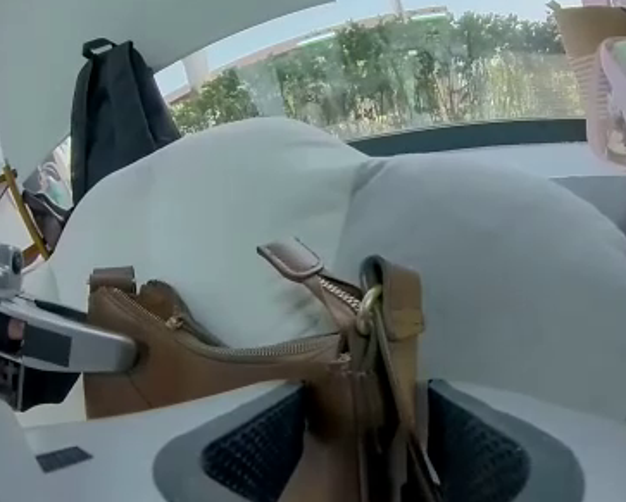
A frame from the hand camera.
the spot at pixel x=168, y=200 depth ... 10 inches
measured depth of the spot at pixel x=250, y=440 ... 3 inches
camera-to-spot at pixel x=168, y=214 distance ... 10 inches
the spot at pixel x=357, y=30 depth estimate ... 19 inches
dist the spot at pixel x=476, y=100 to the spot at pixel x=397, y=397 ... 26 inches
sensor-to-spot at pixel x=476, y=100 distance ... 18 inches
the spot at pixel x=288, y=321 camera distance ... 7 inches
